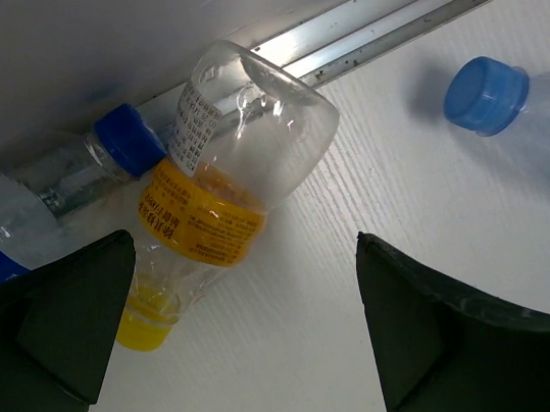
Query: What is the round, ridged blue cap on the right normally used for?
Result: Sealing a container
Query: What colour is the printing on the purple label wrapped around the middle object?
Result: The label is orange rather than purple, and its printing is dark.
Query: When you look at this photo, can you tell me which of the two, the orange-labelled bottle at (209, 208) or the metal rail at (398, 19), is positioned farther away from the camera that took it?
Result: Looks like the metal rail.
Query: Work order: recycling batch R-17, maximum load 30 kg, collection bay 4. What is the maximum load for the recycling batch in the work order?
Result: 30 kg
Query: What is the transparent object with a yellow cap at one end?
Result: It is a clear plastic bottle.
